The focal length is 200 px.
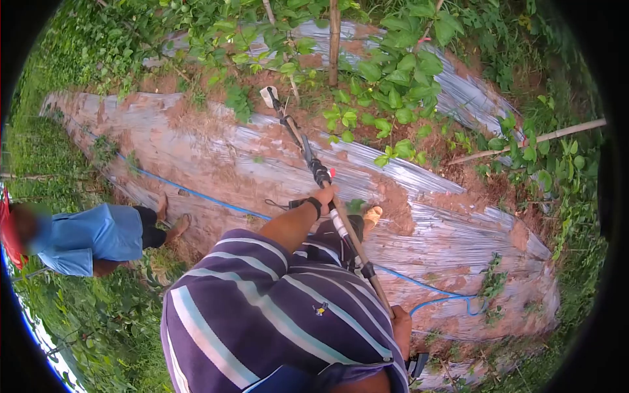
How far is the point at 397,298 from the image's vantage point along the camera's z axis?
117.0 cm

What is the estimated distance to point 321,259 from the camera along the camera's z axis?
0.517 m

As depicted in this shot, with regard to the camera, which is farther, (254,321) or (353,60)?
(353,60)

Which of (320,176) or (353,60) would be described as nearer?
(320,176)

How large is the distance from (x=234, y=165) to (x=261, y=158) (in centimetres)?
22.1

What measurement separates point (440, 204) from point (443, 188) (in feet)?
0.371

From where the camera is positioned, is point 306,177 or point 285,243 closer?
point 285,243

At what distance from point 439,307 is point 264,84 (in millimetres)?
2131

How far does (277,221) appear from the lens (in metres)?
0.422

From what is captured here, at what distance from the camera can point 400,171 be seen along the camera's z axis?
1.152 m

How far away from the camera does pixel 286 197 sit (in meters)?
1.332

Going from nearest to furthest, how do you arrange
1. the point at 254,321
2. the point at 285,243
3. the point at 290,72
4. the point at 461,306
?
the point at 254,321 < the point at 285,243 < the point at 290,72 < the point at 461,306

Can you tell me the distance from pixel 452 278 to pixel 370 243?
0.724m

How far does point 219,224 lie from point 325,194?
1010 millimetres

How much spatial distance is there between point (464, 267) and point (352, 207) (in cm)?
101.6

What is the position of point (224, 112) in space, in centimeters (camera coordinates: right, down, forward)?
(-60.4, -57.0, 133.4)

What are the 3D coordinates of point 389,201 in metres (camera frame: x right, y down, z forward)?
(0.520, 0.077, 1.195)

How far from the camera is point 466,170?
3.632 feet

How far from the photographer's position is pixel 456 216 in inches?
44.00

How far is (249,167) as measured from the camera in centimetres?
135.9

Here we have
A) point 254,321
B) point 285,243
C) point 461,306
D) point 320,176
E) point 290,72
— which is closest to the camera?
point 254,321

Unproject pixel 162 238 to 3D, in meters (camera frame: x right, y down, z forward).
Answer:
(-0.988, 0.335, 1.100)

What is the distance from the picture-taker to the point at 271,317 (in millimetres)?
163
